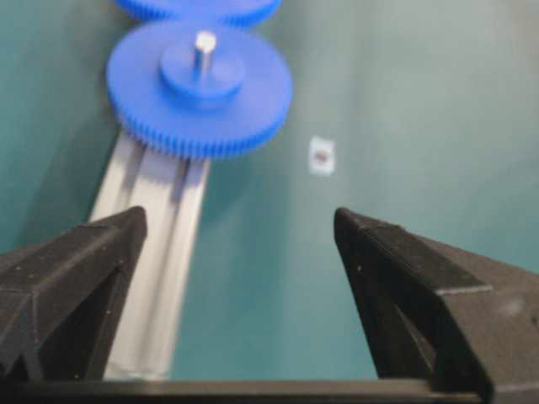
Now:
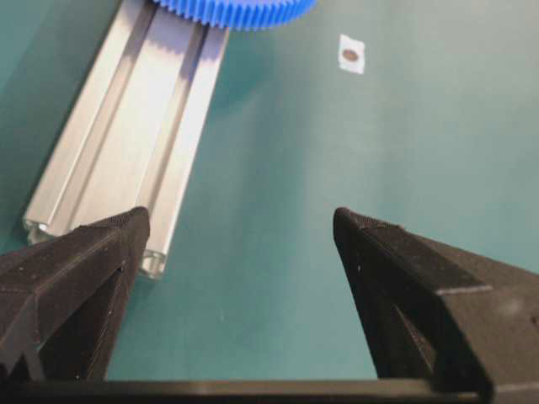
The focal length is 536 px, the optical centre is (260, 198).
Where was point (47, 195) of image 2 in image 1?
hidden
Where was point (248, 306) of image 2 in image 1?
out of view
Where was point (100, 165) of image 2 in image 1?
hidden
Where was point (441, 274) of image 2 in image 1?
on the gripper
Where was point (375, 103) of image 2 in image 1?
[344, 202]
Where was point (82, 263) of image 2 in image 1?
on the gripper
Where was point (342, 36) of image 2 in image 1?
[313, 138]
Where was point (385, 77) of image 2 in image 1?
[353, 174]
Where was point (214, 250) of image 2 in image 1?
[206, 364]
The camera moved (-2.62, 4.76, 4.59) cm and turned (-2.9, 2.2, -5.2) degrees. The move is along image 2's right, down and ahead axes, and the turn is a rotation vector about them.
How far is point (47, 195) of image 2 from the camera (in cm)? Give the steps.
Match in image 1: hidden, so can't triangulate
Estimated depth ~ 22.8 cm
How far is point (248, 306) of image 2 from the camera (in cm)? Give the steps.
Match in image 1: out of view, so can't triangulate
Estimated depth ~ 23.5 cm
